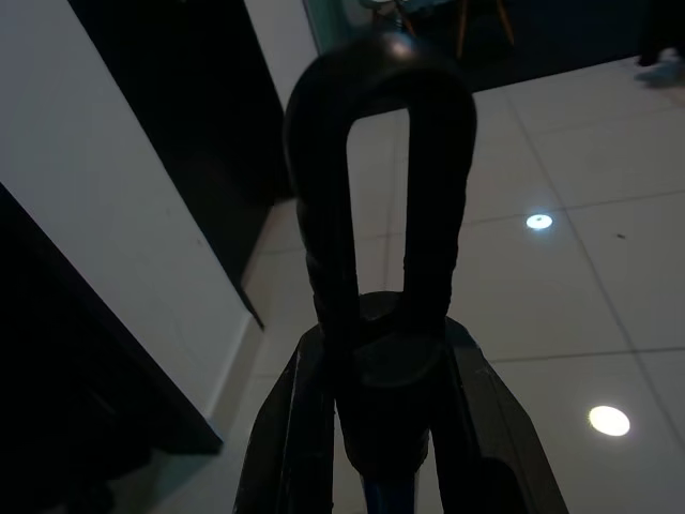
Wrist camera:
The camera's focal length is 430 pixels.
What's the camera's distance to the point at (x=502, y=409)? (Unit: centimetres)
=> Measured from the camera, the point at (x=502, y=409) is 7.2 cm away.
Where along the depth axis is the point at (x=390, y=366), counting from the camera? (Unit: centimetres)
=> From the lens, the point at (x=390, y=366) is about 7.9 cm away.
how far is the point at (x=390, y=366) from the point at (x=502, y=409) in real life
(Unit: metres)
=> The straight-line distance between the point at (x=502, y=409) and the point at (x=390, y=366) is 0.020 m.
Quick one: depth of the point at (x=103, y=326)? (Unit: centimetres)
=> The point at (x=103, y=326) appears at a camera distance of 69.4 cm.
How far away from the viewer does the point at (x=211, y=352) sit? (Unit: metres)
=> The range from the camera to the point at (x=211, y=352) is 0.922 m.
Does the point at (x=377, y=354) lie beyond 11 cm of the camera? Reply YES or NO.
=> NO
